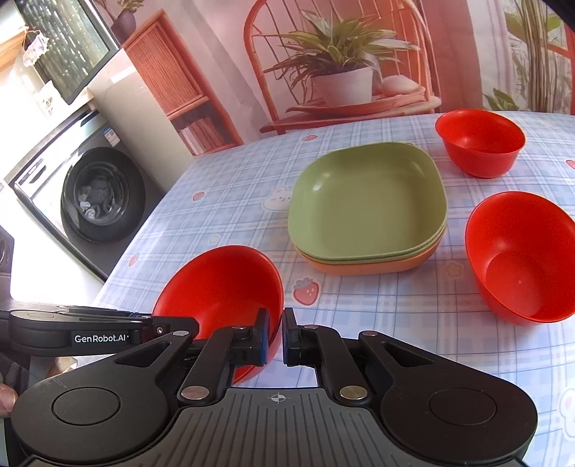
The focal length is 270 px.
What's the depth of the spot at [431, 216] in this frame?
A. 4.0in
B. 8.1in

B

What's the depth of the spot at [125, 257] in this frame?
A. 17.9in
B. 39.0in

A

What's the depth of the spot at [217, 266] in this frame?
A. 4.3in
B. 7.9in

B

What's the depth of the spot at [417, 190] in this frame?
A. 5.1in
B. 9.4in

B

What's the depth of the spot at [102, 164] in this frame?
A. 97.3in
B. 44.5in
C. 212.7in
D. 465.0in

B

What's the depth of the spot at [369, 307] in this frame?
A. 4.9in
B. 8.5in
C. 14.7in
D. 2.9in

B

